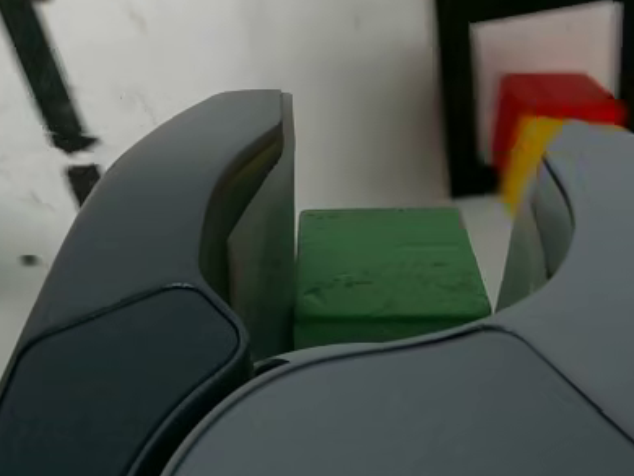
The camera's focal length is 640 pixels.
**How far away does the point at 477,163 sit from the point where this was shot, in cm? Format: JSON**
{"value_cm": 31.2}

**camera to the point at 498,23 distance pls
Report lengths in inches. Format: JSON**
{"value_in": 10.8}

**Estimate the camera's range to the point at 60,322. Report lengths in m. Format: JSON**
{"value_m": 0.073}

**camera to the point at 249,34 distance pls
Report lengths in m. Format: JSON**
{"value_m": 0.275}

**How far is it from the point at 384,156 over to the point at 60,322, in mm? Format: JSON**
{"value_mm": 249}

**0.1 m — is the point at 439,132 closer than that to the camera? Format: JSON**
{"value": false}

